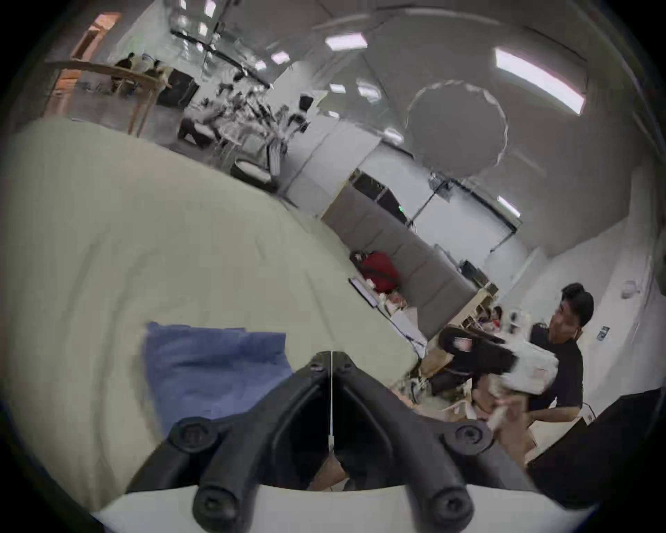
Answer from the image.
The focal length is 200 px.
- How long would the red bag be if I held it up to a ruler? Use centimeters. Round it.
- about 23 cm
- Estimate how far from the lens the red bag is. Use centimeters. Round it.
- about 102 cm
